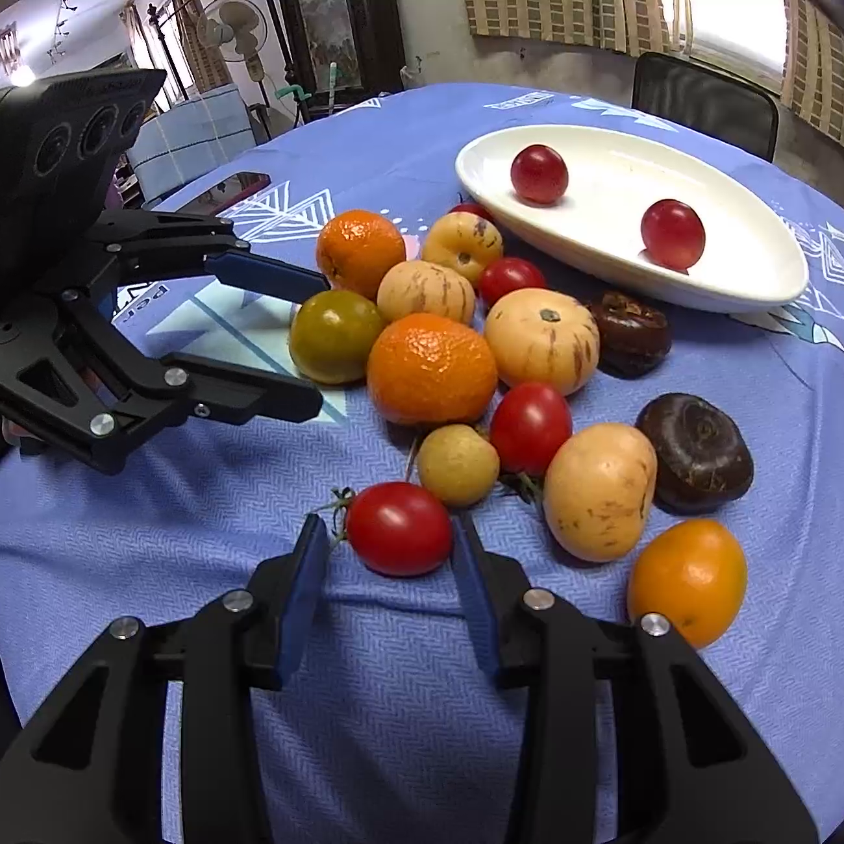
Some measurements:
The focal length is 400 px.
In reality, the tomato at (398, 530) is 31 millimeters wide.
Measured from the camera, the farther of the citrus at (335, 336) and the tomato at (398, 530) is the citrus.
